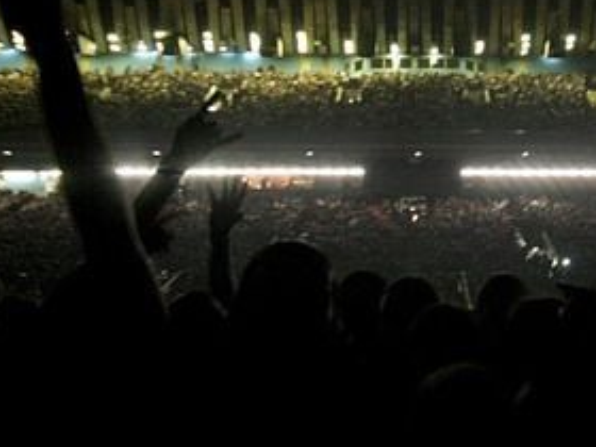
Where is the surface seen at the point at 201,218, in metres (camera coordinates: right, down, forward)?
(-2.23, -0.13, 17.99)

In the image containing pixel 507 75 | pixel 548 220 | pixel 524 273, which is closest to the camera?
pixel 524 273

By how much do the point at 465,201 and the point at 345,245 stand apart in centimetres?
444

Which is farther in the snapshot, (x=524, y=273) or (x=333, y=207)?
(x=333, y=207)

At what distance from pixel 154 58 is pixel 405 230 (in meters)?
11.9

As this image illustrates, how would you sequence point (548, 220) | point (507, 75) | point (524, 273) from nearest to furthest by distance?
point (524, 273) < point (548, 220) < point (507, 75)

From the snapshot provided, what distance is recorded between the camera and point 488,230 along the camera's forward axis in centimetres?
1576

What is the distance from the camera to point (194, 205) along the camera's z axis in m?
19.2

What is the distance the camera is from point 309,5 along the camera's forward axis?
22086 mm

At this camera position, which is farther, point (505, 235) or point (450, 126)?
point (450, 126)

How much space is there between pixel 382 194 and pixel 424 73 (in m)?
4.41

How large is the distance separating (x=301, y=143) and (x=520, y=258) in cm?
689

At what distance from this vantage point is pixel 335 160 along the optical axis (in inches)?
797

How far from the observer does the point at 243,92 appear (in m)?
19.6

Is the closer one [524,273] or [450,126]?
[524,273]

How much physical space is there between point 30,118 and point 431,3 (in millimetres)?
11430

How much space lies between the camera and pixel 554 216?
16.8 meters

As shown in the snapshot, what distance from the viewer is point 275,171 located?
21.0 meters

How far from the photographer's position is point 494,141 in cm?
1838

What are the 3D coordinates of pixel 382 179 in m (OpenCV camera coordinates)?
(2.27, -1.17, 20.02)

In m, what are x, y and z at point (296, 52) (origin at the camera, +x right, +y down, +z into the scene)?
(-0.01, -5.39, 23.61)

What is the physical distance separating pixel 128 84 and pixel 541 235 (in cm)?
1154

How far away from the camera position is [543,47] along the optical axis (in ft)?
74.4
